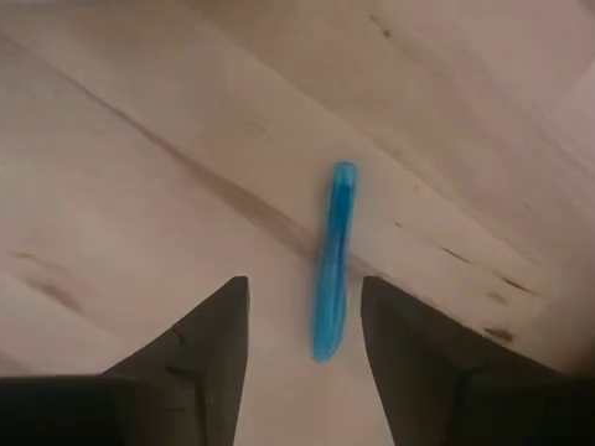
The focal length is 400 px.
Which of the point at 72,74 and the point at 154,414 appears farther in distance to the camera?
the point at 72,74

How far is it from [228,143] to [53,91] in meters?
0.07

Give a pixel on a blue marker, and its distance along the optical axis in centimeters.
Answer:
[332, 258], 17.2 centimeters

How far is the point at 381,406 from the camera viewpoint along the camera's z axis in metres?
0.20

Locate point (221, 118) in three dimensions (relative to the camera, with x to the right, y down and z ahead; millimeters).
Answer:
(-30, -41, 157)

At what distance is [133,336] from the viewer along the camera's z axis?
185 mm

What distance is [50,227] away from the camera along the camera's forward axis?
0.17 meters

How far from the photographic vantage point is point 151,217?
16.8 cm

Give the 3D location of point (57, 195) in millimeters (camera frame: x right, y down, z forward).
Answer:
(-102, -12, 163)

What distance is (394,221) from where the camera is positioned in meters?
0.17

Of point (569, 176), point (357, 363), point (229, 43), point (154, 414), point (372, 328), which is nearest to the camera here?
point (154, 414)

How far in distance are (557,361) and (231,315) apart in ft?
0.61

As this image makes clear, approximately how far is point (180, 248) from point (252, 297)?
0.04m

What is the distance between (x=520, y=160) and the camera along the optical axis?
0.17 meters

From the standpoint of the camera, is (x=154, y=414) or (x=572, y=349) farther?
(x=572, y=349)

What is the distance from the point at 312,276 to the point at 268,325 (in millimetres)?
32

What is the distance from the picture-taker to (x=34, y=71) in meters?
0.15

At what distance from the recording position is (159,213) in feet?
0.55

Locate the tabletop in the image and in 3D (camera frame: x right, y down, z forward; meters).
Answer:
(63, 186), at (-0.098, -0.015, 0.162)
